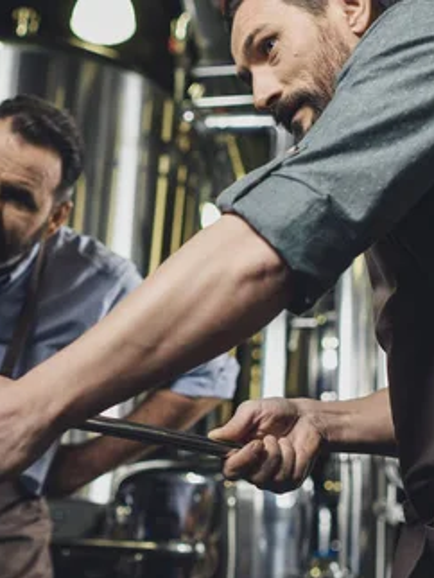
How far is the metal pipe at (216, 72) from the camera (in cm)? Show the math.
Edges: (190, 73), (236, 70)
True size ~ 19.9 cm
Apparent size = sqrt((236 - 190)**2 + (73 - 70)**2) = 46 px
Focal length ~ 990 px
Distance from the camera = focal length * true size / apparent size = 990 * 19.9 / 46 = 428.3 cm
